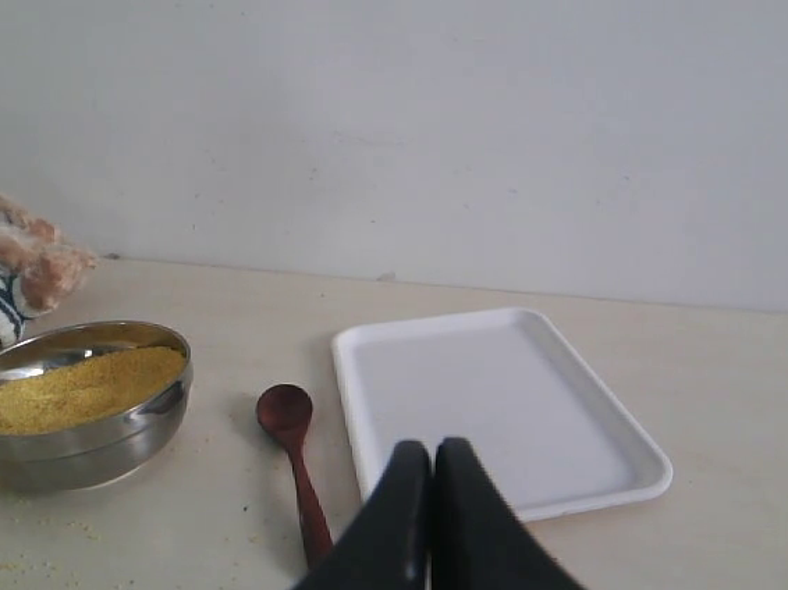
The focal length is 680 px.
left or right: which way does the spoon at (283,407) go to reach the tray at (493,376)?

Right.

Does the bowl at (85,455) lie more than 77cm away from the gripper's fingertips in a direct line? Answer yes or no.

No.

